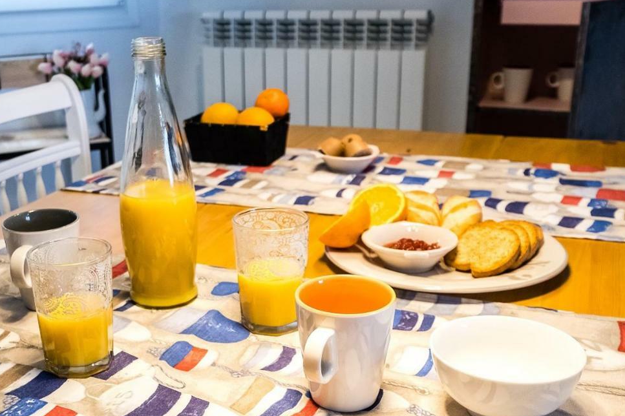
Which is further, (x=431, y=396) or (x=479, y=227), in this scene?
(x=479, y=227)

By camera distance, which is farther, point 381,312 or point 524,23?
point 524,23

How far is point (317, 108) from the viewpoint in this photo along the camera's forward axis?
10.5 ft

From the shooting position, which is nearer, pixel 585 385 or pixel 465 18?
pixel 585 385

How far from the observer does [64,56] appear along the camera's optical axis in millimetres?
2652

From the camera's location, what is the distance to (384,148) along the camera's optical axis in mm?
1725

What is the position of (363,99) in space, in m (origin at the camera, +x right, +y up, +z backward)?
(0.22, 0.47, -3.12)

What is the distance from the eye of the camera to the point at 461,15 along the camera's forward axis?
296cm

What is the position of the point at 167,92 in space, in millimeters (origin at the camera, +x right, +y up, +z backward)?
(-175, 140, -865)

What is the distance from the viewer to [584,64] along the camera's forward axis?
2.20m

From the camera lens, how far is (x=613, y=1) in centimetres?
218

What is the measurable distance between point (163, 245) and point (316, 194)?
20.8 inches

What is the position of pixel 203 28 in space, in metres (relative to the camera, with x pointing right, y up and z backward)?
(-0.51, 0.83, -3.33)

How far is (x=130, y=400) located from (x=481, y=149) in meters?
1.22

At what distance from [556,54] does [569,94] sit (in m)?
0.22

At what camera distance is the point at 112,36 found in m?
3.18

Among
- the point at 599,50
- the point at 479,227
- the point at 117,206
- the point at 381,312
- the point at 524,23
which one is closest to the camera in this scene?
the point at 381,312

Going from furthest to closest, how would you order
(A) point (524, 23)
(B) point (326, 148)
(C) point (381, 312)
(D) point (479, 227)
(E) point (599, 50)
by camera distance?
1. (A) point (524, 23)
2. (E) point (599, 50)
3. (B) point (326, 148)
4. (D) point (479, 227)
5. (C) point (381, 312)

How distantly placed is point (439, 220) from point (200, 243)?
0.36 metres

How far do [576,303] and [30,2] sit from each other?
8.44ft

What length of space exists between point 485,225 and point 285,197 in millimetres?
406

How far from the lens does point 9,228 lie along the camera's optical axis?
89cm

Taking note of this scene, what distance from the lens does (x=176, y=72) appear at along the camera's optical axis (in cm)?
344
